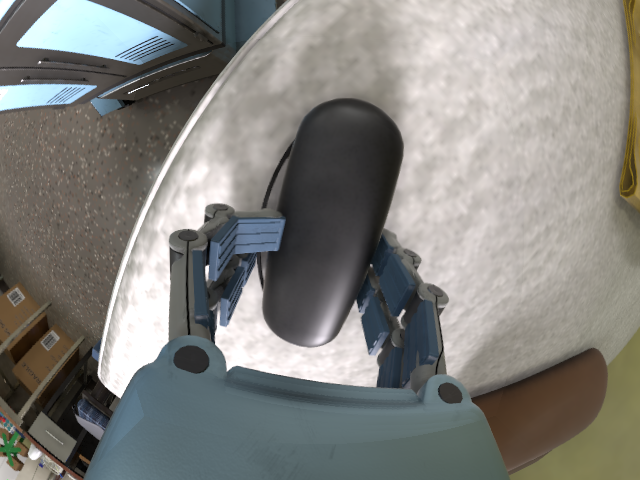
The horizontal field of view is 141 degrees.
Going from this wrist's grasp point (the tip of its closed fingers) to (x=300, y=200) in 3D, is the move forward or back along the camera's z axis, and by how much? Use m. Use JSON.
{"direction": "back", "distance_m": 0.022}

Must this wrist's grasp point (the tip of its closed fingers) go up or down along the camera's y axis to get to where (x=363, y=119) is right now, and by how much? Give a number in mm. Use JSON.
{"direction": "up", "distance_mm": 67}

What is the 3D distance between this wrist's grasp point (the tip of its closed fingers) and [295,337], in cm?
5.4

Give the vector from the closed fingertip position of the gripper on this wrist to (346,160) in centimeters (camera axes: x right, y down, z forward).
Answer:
(1.6, -4.8, -3.4)

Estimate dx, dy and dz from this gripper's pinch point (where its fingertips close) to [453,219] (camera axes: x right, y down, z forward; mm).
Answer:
(98, -26, 18)

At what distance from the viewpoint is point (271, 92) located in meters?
0.141

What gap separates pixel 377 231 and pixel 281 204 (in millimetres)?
51

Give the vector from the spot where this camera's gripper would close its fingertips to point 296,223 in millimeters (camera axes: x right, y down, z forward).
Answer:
(-8, -20, -18)

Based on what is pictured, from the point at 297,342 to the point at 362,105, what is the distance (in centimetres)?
14.5

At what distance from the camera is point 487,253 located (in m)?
0.177

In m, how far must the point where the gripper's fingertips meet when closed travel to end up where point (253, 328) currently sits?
0.100

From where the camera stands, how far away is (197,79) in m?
0.516

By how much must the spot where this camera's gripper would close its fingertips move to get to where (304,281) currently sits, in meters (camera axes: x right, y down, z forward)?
(-0.004, 0.011, -0.008)

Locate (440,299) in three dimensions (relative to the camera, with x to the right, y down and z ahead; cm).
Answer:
(4.9, 2.4, 9.6)

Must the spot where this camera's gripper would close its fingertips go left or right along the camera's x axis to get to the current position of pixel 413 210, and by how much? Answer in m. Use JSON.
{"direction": "right", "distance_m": 0.066}

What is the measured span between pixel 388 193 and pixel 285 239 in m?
0.058

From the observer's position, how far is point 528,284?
18.9 centimetres

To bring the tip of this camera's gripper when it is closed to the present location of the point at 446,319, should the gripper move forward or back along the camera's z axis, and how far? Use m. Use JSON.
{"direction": "forward", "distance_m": 0.054}

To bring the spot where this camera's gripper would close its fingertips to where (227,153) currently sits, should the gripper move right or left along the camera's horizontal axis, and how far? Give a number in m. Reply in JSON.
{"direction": "left", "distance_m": 0.056}

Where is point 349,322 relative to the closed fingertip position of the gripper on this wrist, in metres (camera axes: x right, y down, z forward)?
(0.028, 0.055, 0.053)
